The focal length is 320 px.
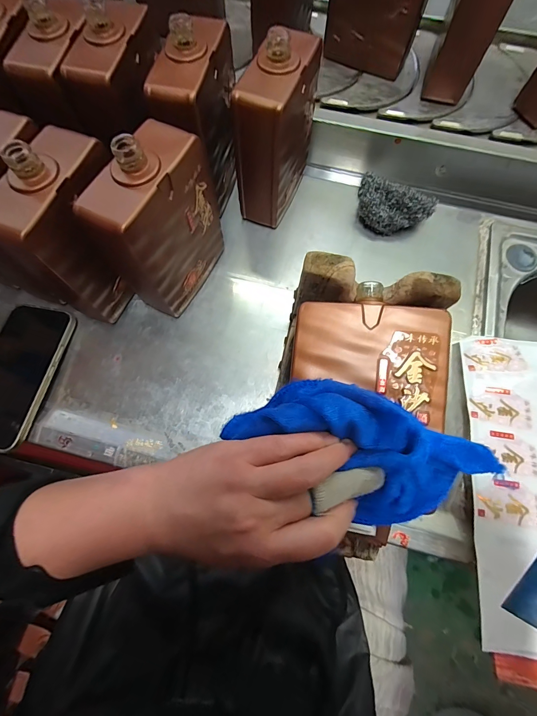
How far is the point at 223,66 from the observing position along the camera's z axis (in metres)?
0.323

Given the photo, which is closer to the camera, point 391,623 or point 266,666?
point 266,666

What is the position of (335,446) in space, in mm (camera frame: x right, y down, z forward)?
(44, 58, 213)

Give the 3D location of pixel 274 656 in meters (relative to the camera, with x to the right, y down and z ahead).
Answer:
(0.005, 0.260, 0.282)

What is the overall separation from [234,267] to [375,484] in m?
0.291

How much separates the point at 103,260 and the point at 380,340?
26.0 cm

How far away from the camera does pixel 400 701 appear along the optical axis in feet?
1.195

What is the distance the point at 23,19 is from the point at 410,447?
50.9 centimetres

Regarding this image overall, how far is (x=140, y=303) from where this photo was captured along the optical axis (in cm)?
38.8

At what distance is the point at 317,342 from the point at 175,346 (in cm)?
18.8

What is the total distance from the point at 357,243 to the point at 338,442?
293 millimetres

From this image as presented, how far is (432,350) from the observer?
0.764 feet

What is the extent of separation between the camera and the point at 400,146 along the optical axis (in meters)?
0.427

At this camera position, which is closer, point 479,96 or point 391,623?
point 391,623

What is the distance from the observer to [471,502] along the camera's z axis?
12.27 inches

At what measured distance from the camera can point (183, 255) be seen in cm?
32.3

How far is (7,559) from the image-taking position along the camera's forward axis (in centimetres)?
19.5

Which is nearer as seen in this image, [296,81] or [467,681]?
[296,81]

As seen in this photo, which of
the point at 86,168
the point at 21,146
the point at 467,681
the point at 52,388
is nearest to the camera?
the point at 21,146

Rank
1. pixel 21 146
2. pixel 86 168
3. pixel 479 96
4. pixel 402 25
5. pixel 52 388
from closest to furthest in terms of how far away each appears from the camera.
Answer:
pixel 21 146 → pixel 86 168 → pixel 52 388 → pixel 402 25 → pixel 479 96

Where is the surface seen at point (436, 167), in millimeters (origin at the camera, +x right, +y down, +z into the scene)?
(228, -259, 438)

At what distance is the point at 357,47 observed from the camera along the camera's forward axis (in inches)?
17.15

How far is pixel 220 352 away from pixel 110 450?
0.495 feet
